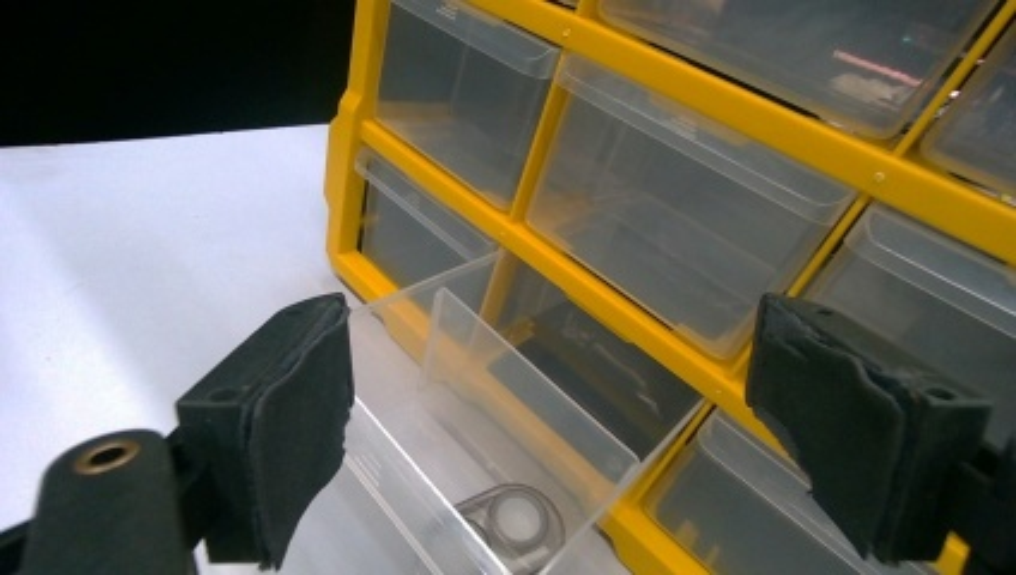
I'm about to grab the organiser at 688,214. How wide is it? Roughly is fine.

11cm

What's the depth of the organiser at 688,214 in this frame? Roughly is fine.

20cm

